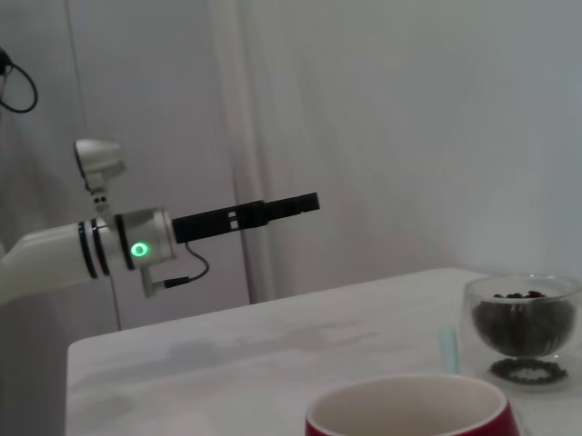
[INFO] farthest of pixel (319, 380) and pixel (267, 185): pixel (267, 185)
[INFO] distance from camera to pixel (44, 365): 1.59 m
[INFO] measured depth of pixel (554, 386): 0.43 m
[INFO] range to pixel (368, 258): 1.08 m
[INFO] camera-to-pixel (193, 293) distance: 1.65 m
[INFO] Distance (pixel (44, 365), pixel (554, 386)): 1.51 m
